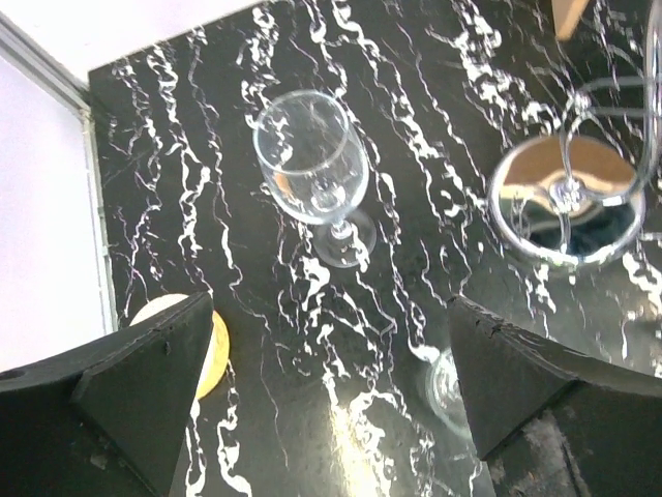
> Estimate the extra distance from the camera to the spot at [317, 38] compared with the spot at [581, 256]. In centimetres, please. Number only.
14.9
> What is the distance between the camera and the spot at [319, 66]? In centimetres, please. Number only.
52.2
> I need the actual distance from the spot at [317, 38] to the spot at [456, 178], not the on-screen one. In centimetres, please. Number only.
27.4
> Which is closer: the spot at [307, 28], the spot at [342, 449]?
spot at [342, 449]
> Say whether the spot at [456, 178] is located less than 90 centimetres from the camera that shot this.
Yes
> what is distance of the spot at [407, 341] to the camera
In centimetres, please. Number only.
40.1
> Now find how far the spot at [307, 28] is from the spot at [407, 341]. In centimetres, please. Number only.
43.1
